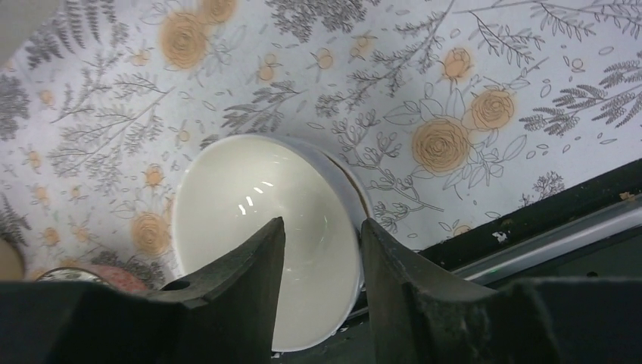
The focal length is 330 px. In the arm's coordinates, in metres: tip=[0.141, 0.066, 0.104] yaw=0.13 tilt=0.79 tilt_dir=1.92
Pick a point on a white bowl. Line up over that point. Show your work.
White bowl: pixel (257, 178)
Going straight down, the gripper lands at: (336, 212)
Error right in the picture: about -0.047 m
Error up in the picture: about 0.018 m
Picture right, in the arm's axes = (cos(yaw), sin(yaw)) = (cos(0.13), sin(0.13)) = (0.992, 0.130)
Picture up, in the arm's axes = (-sin(yaw), cos(yaw)) = (-0.130, 0.992)
Move = error right * picture right + error up * picture up = -0.047 * (0.992, 0.130) + 0.018 * (-0.130, 0.992) = (-0.049, 0.012) m
Target = tip + move = (0.141, 0.066) + (-0.049, 0.012) = (0.092, 0.078) m
Length of the move = sqrt((-0.049)^2 + 0.012^2) = 0.050 m
Lined up to begin with (within 0.02 m)? 0.050 >= 0.02, so no
